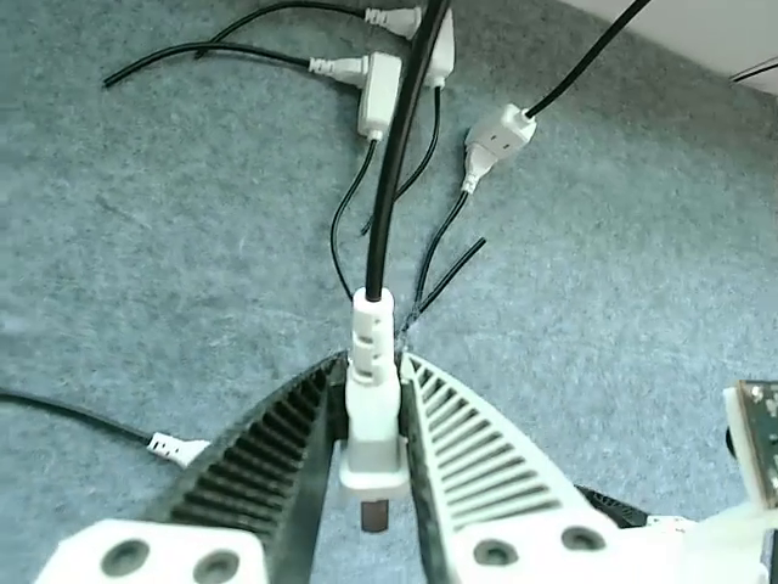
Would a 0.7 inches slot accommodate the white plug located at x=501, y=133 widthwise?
no
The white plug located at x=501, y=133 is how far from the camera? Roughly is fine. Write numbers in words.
fifteen inches
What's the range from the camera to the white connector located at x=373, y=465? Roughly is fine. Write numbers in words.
five inches
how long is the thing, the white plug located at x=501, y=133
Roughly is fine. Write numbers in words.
two inches
